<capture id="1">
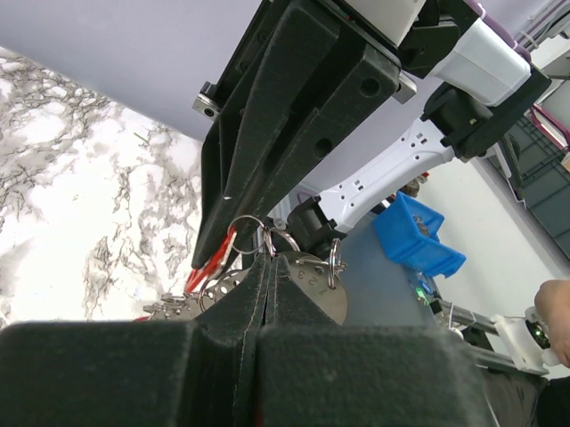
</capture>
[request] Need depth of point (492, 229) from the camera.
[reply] 2.261 m
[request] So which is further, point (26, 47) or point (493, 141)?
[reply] point (26, 47)
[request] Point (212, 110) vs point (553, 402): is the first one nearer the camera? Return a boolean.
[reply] true
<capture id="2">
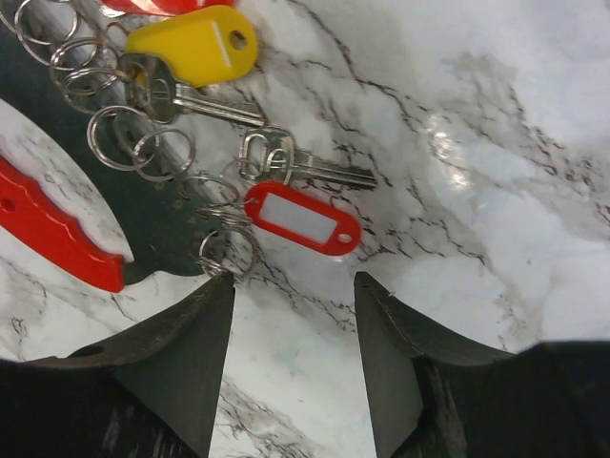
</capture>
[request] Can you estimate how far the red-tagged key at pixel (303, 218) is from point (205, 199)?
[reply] 0.041 m
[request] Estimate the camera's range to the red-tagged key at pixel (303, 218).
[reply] 0.153 m
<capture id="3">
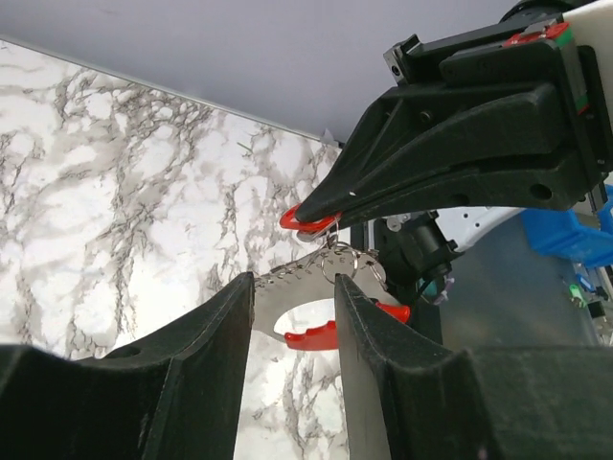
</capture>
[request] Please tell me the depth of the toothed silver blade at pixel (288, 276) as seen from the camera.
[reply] 0.193 m
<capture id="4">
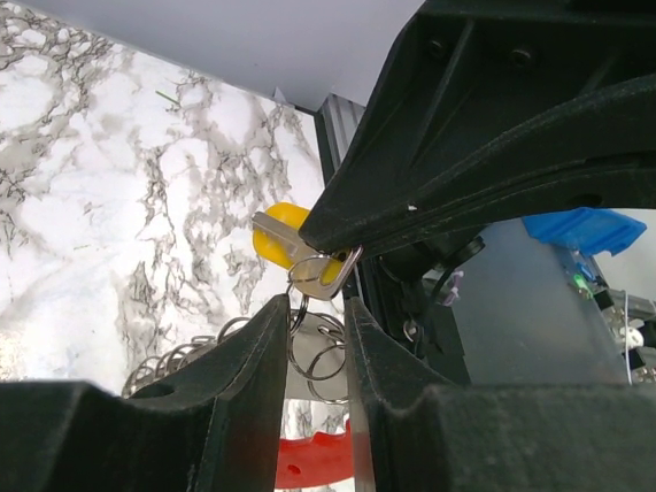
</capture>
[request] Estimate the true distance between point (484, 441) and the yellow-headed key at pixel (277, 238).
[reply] 0.132 m
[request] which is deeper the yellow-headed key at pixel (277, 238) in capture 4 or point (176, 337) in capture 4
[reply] point (176, 337) in capture 4
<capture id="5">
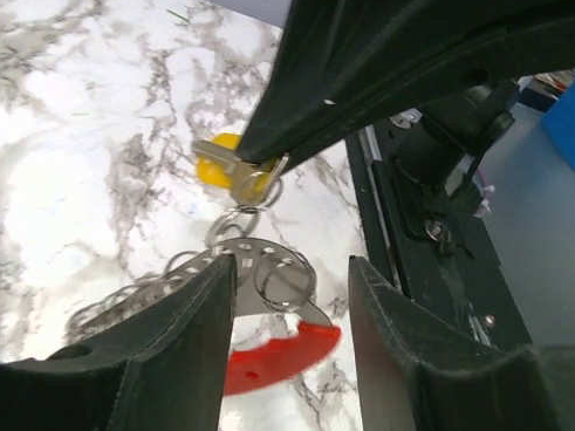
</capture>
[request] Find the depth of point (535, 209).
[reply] 0.575 m
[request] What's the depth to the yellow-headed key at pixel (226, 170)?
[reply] 0.172 m
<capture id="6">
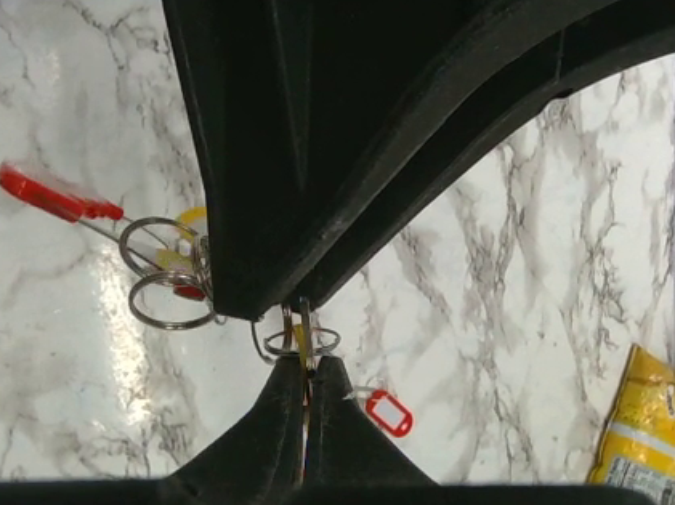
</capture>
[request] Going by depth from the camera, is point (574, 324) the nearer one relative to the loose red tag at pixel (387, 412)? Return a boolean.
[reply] false
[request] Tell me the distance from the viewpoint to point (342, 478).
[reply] 0.078 m
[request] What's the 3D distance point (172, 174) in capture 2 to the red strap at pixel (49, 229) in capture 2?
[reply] 0.069 m
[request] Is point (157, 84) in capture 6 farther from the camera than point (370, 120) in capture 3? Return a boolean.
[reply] true
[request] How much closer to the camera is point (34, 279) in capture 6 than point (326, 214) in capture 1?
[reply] 0.177 m
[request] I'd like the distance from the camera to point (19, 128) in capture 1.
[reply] 0.473 m
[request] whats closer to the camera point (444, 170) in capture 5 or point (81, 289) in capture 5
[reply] point (81, 289) in capture 5
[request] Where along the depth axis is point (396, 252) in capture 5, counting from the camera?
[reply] 0.423 m
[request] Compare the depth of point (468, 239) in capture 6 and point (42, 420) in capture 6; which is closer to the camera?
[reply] point (42, 420) in capture 6
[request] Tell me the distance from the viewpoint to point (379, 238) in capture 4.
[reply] 0.135 m
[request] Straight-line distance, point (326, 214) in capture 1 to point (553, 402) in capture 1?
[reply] 0.867 m
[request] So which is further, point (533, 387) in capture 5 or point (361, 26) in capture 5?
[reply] point (361, 26) in capture 5
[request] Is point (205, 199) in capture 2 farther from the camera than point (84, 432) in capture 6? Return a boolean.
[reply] false
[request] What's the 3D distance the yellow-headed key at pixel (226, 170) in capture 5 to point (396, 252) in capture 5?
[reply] 0.285 m
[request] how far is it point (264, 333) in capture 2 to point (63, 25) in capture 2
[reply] 0.150 m
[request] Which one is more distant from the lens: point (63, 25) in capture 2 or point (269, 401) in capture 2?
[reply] point (269, 401) in capture 2
